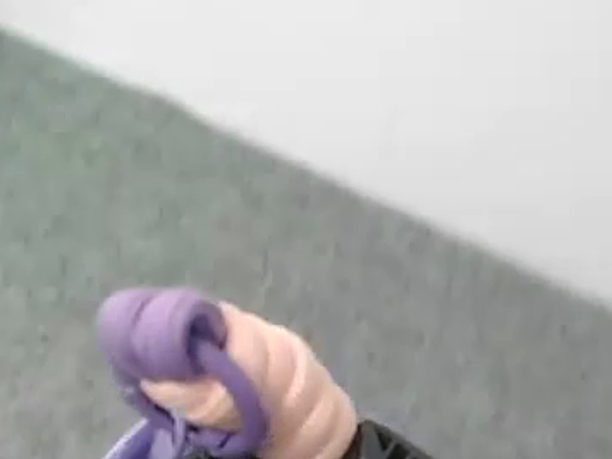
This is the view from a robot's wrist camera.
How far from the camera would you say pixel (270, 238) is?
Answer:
49.2 cm.
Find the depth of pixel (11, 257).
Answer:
45.9 cm.
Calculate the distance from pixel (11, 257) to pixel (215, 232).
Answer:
11.7 cm.
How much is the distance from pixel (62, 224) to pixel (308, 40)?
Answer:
18.3 cm.
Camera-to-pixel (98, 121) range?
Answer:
54.9 cm.
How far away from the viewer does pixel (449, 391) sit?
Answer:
42.5 cm.
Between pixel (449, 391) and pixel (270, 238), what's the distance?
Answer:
14.9 cm.
